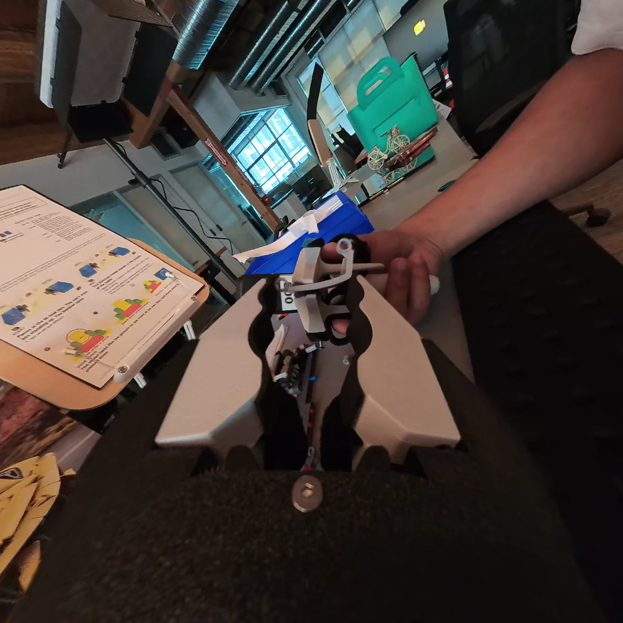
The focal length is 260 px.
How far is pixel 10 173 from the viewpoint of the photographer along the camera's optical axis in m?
3.072

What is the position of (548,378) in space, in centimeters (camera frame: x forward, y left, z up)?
(14.7, -13.3, -3.8)

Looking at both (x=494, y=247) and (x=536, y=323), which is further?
(x=494, y=247)

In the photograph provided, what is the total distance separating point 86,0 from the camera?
0.493m

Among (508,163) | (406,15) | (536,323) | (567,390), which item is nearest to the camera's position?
(567,390)

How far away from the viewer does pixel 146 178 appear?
772 millimetres

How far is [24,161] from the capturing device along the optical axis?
3212mm

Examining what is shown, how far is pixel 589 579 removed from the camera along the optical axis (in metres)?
0.093

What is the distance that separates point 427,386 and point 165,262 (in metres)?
0.652

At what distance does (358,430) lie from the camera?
72 millimetres

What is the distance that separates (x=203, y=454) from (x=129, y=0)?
90.3 centimetres

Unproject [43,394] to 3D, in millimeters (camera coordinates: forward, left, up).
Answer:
(378, 387, -120)

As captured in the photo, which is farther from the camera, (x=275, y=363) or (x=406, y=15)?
(x=406, y=15)

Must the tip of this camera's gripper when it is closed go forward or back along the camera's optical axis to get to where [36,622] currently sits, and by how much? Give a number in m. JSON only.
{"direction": "back", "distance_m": 0.114}

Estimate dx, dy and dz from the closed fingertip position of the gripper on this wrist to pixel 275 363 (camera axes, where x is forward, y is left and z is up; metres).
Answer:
(0.161, 0.043, -0.077)

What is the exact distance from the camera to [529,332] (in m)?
0.173

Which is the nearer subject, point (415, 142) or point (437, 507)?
point (437, 507)

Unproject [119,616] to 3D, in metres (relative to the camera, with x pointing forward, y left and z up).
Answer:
(0.037, 0.027, -0.043)

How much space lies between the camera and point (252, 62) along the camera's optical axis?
4553 millimetres

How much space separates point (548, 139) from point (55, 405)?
0.661m

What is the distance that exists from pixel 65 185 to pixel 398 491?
16.554 ft

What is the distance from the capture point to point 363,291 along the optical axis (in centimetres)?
11.9

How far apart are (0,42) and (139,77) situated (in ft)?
11.086

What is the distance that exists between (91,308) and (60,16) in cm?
54.1

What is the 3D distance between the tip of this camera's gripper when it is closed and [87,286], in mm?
538

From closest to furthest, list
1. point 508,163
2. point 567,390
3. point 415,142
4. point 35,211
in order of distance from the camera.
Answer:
point 567,390
point 508,163
point 35,211
point 415,142

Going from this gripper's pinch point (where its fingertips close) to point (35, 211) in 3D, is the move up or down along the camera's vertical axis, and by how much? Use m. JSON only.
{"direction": "up", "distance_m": 0.193}
